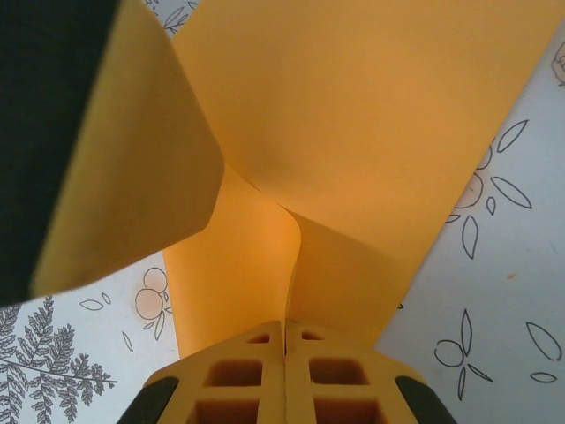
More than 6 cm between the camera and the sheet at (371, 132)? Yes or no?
Yes
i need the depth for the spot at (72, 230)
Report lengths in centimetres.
3.8 cm
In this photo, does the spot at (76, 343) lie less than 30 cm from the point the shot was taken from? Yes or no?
Yes
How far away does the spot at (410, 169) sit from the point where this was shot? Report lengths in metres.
0.092 m
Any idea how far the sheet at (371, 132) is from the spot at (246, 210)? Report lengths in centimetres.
4.1 cm
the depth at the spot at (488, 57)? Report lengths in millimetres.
90 mm
